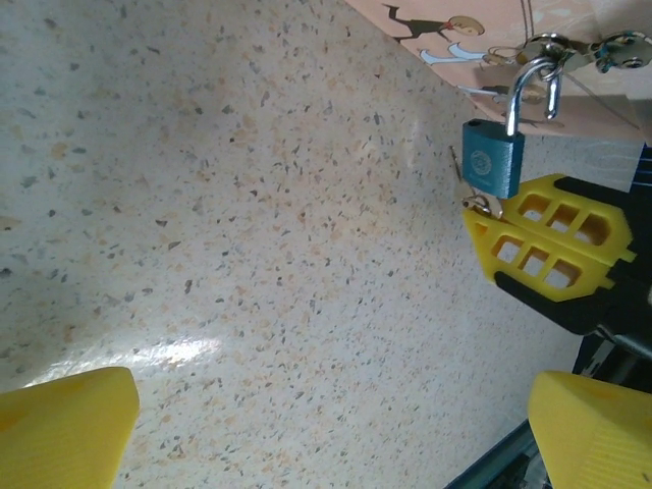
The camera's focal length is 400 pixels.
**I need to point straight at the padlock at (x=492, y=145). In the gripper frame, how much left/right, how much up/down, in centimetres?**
right 5.8 / up 4.0

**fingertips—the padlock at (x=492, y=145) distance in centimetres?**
10.4

